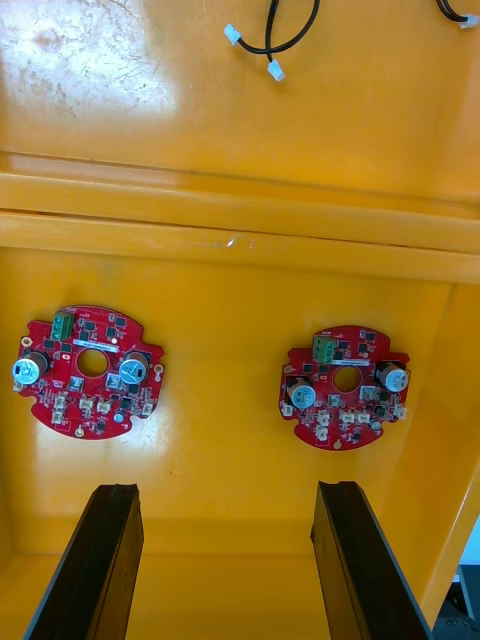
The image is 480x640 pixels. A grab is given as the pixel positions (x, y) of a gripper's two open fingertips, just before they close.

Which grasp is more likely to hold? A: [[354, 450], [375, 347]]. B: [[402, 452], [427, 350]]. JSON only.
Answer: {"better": "A", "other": "misses"}

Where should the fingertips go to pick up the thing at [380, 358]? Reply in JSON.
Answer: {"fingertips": [[352, 452], [383, 345]]}

